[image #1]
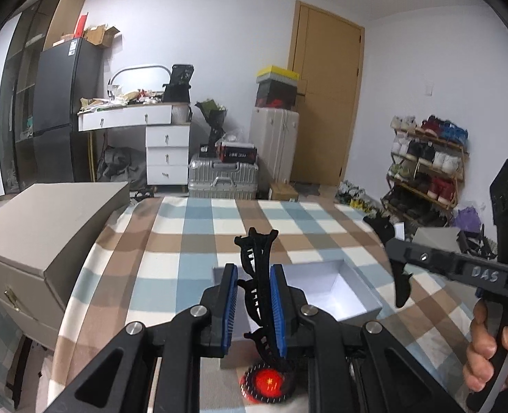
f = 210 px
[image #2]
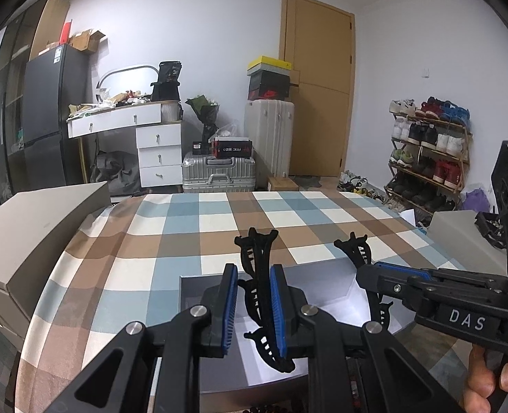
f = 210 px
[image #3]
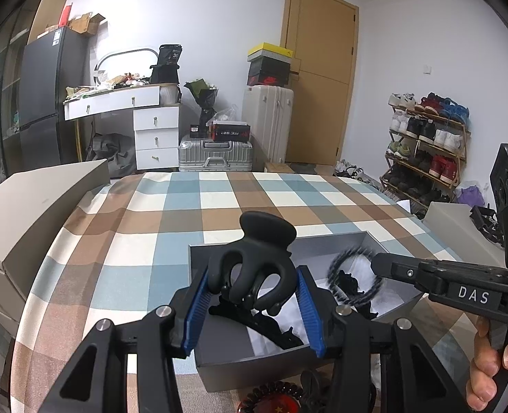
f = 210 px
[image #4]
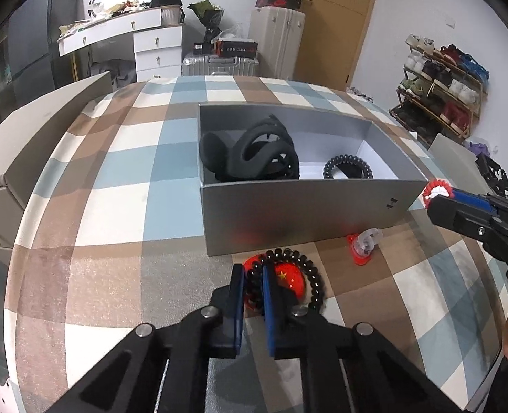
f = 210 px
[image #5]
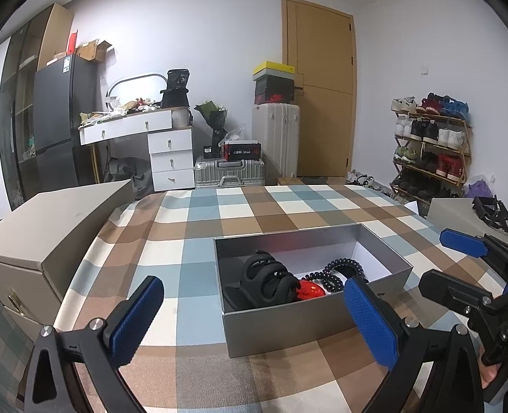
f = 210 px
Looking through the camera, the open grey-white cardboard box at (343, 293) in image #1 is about 0.26 metres away.
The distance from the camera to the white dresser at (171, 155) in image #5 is 1.49 metres.
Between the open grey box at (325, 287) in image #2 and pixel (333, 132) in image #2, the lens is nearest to the open grey box at (325, 287) in image #2.
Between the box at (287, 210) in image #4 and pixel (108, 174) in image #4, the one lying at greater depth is pixel (108, 174) in image #4.
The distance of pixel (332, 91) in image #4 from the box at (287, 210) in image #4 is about 0.51 metres.
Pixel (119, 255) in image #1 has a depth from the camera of 0.30 metres.
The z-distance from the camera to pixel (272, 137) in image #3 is 1.53 metres.
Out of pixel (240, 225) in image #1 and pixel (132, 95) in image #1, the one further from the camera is pixel (132, 95) in image #1.
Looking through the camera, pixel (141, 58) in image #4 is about 1.05 metres away.
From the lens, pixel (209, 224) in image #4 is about 0.11 metres away.
